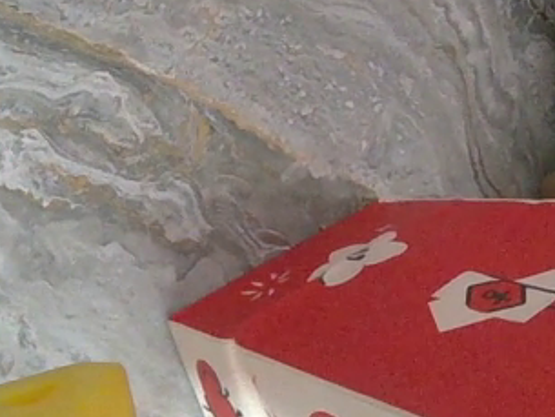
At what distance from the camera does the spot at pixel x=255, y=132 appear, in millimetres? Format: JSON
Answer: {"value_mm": 295}
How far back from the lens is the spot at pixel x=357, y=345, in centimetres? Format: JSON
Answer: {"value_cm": 20.9}
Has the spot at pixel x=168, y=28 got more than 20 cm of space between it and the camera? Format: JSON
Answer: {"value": true}
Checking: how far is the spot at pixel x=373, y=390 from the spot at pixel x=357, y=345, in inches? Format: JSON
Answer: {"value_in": 1.1}
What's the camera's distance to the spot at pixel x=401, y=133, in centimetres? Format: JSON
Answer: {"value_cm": 33.2}
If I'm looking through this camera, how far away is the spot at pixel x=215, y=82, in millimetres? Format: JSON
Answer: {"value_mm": 286}
